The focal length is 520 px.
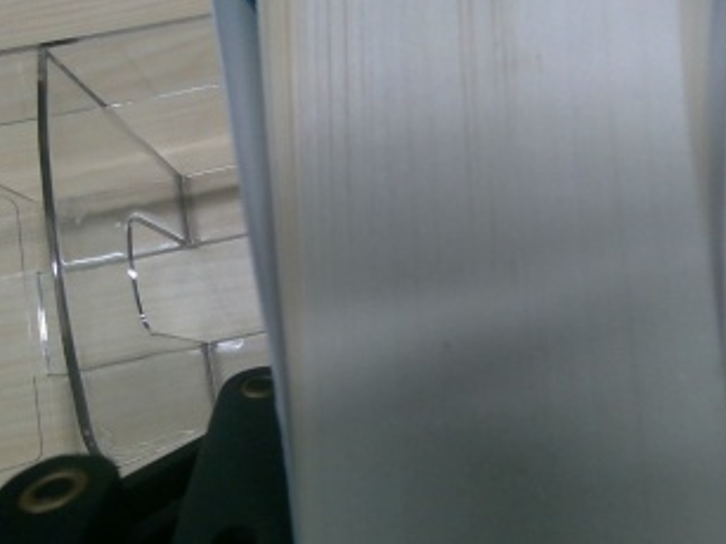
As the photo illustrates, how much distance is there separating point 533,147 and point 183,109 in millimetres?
290

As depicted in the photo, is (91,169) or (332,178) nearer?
(332,178)

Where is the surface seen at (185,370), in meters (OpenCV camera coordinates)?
(-0.094, 0.053, 0.280)

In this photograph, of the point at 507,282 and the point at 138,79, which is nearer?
the point at 507,282

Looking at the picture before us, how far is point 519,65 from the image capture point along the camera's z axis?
59 mm

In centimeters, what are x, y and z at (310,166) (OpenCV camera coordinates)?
(-0.6, -1.2, 6.0)

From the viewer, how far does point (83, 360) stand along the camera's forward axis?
0.167m

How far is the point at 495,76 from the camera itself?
6.0cm

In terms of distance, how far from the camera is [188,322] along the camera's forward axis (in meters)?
0.285

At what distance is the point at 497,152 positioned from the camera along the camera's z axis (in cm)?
5.9

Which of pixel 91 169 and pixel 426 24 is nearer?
pixel 426 24

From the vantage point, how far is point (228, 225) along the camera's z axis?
29.4 cm

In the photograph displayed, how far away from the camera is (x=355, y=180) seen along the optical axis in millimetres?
60

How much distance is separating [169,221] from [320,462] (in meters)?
0.260

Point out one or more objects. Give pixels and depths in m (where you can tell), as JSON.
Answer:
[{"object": "book", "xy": [493, 280], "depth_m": 0.059}, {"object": "acrylic stand", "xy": [102, 223]}]

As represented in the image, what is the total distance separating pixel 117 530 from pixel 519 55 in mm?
78

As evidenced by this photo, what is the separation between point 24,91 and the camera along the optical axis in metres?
0.193

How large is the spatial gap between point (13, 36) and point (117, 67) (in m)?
0.189
